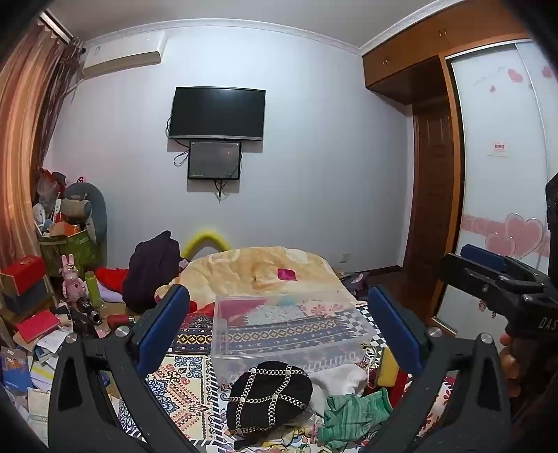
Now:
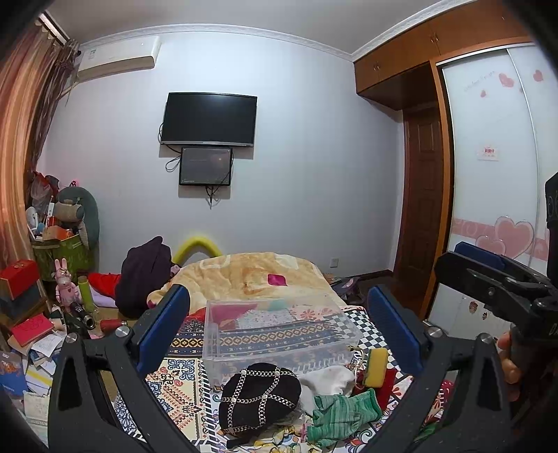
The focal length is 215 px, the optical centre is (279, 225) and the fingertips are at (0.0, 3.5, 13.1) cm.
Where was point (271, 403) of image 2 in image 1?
[281, 404]
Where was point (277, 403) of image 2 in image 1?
[288, 403]
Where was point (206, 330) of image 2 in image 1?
[215, 326]
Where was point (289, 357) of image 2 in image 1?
[300, 355]
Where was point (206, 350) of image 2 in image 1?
[214, 346]
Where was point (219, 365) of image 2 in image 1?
[228, 362]
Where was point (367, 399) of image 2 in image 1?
[379, 398]
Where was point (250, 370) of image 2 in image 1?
[260, 369]
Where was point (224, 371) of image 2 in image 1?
[233, 369]
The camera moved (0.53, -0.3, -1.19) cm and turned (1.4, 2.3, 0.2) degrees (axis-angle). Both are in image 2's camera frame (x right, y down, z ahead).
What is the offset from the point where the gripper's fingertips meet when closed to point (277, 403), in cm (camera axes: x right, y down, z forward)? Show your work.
Match in image 1: (288, 403)
Lens distortion: too large to triangulate
Depth by eye ≈ 18.9 cm
Right of the camera ≈ -0.2 cm
Down from the camera ≈ 21.1 cm
Offset = (right, down, depth) - fingertips = (-0.2, 21.1, 18.9) - (0.0, 3.5, 13.1) = (-0.2, 17.6, 5.8) cm
If I closed now, would that point be between the fingertips? no
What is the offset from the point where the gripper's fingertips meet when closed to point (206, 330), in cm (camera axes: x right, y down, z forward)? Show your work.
Match in image 1: (215, 326)
Lens distortion: too large to triangulate
Depth by eye ≈ 30.0 cm
Right of the camera ≈ -11.7 cm
Down from the camera ≈ 17.0 cm
Offset = (right, down, depth) - fingertips = (-11.7, 17.0, 30.0) - (0.0, 3.5, 13.1) = (-11.7, 13.5, 16.9) cm
If I closed now, would that point be between the fingertips? no
